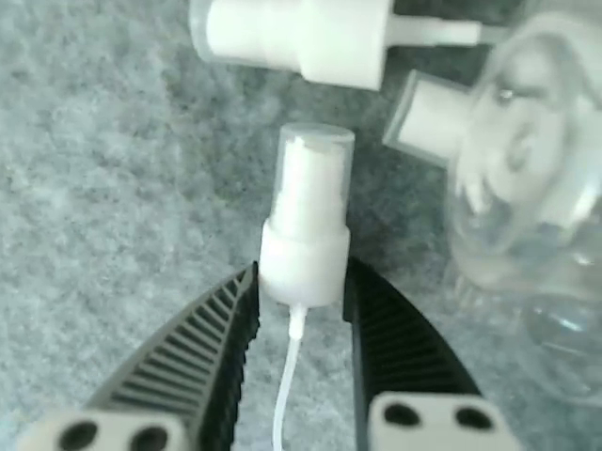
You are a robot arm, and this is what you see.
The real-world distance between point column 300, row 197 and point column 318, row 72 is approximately 3.0 centimetres.
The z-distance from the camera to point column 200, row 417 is 7.8 centimetres.
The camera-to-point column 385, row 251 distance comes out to 12.9 centimetres.
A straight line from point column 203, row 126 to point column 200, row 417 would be 8.0 centimetres long.
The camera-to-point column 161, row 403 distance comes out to 8.0 centimetres.
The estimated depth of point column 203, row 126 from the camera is 12.4 centimetres.
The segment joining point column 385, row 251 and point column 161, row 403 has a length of 7.6 centimetres.
